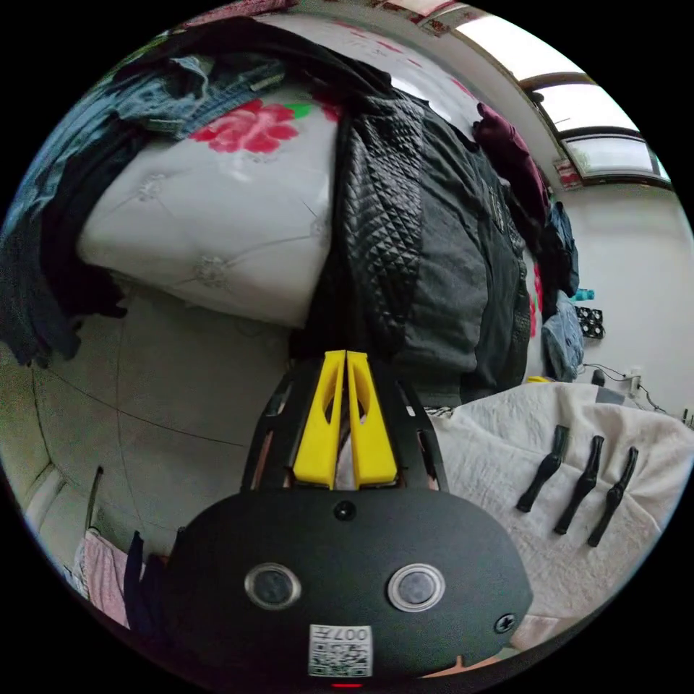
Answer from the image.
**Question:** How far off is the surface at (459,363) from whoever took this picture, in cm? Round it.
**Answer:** 25 centimeters

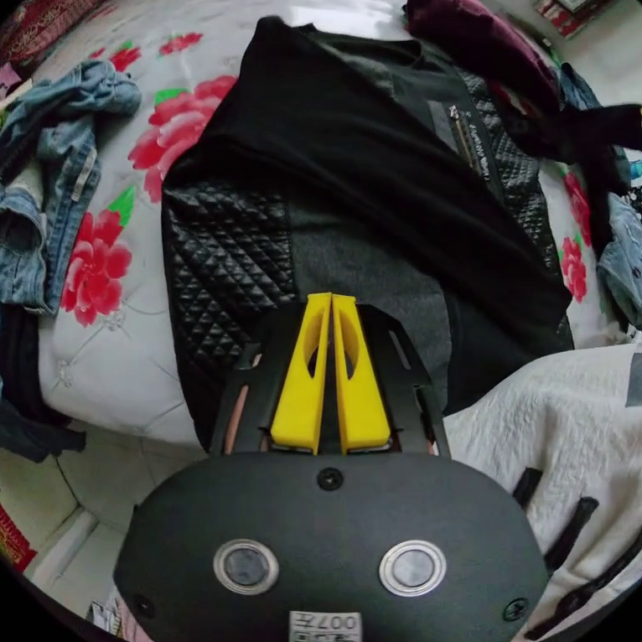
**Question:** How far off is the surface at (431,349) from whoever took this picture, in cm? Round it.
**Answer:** 21 centimeters

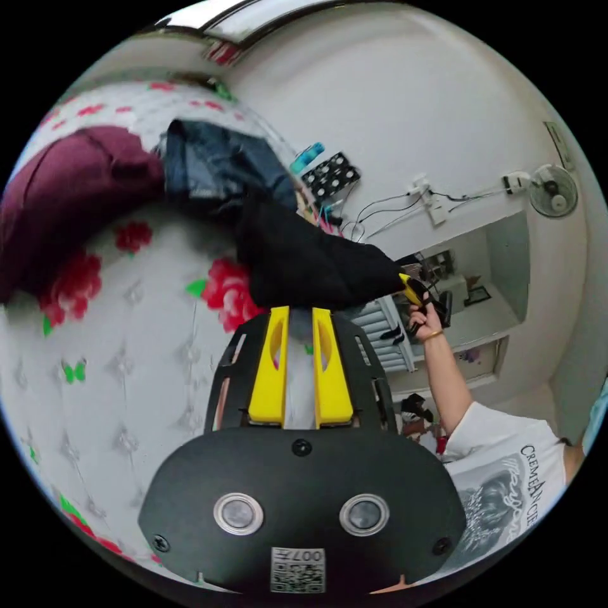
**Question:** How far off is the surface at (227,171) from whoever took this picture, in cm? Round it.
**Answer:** 27 centimeters

